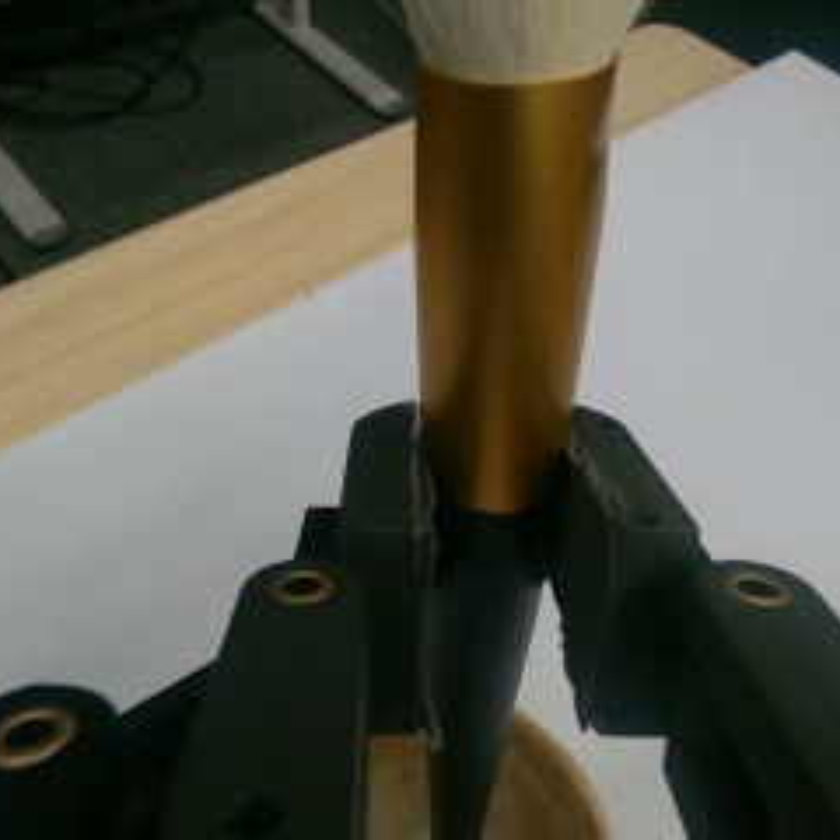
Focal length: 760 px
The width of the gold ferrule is 1.8 centimeters.
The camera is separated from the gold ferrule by 6.9 centimeters.
